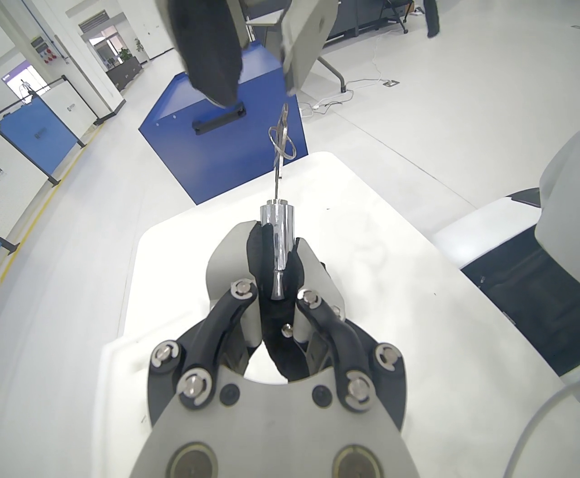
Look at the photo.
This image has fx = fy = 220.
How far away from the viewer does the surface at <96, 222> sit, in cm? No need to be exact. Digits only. 205
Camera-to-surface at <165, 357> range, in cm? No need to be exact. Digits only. 7
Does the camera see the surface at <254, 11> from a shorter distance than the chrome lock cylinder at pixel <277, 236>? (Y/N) N.
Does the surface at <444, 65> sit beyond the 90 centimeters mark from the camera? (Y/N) Y.
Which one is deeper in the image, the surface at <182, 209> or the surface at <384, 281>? surface at <182, 209>
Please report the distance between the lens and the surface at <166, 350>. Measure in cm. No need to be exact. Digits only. 7
